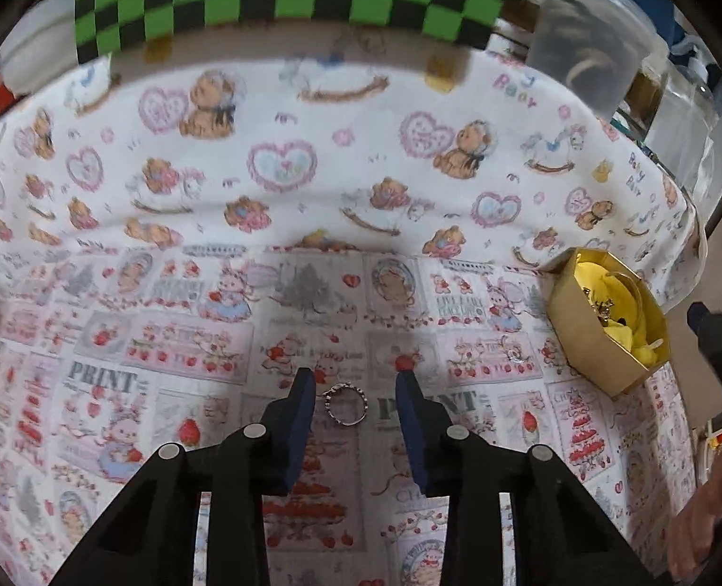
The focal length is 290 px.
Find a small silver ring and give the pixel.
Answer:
[345,404]

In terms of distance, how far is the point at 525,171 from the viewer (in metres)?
0.14

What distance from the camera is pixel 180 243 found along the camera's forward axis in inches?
6.63

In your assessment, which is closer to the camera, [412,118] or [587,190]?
[412,118]

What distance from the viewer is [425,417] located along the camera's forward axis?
0.08 metres

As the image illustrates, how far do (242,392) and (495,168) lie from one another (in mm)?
179

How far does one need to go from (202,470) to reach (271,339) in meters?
0.09

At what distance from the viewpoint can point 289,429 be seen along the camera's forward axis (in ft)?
0.25

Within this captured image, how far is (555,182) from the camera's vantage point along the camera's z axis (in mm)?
149

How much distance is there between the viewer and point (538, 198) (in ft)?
0.52

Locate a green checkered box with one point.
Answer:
[283, 5]

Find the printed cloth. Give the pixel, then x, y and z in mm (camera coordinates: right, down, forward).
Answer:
(173, 364), at (-93, 35, 119)

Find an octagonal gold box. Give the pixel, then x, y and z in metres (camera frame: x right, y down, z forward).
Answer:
(585, 350), at (0.152, 0.037, 0.149)

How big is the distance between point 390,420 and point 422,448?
5.7 cm

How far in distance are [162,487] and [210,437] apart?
0.209 ft

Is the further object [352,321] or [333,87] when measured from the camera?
[352,321]

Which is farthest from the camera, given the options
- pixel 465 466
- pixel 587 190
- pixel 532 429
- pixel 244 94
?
pixel 587 190

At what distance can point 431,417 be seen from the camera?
0.08m

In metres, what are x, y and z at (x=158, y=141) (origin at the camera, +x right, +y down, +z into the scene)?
(-0.103, -0.080, 0.108)

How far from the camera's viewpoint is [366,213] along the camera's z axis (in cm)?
16.7

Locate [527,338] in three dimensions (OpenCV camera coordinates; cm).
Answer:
(11.4, 3.0, 17.4)
